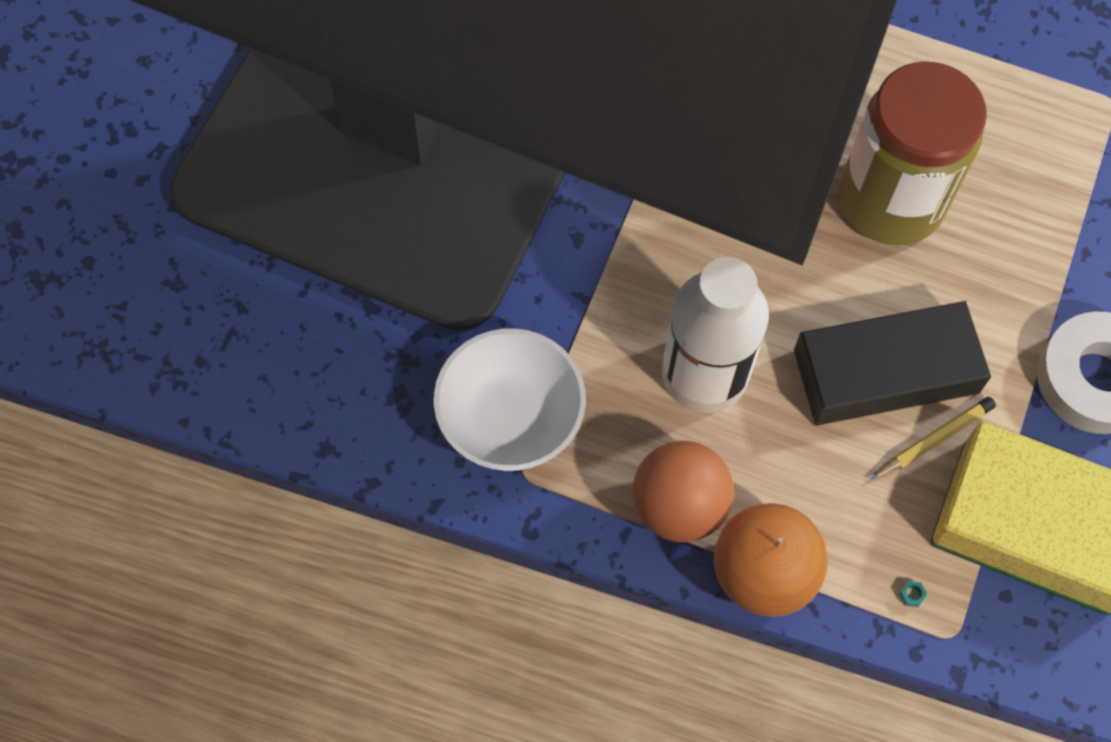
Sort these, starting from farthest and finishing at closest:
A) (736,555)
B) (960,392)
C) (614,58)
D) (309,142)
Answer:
(309,142) > (960,392) > (736,555) > (614,58)

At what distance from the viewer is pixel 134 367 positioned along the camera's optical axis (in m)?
0.95

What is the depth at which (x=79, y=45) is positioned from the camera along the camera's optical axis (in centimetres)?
103.6

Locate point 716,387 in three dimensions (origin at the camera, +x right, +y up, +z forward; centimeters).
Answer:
(9.1, -1.0, 90.6)

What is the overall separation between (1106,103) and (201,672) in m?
1.16

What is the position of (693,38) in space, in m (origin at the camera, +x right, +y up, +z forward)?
(0.064, 0.152, 0.735)

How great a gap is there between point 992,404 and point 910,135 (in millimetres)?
169

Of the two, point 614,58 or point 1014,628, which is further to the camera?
point 1014,628

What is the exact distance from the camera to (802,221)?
83.9 cm

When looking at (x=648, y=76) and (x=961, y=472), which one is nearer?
(x=648, y=76)

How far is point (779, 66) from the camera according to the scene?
28.57 inches

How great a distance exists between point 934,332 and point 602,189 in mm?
222

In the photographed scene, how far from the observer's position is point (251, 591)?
1.80 metres

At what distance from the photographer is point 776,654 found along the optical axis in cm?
177.7

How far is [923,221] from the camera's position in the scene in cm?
95.3

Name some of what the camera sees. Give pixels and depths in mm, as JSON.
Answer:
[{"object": "bottle", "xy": [714, 336], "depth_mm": 856}, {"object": "jar", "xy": [912, 152], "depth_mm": 887}]

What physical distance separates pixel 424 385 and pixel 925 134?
322mm

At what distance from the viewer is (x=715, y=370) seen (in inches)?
34.75
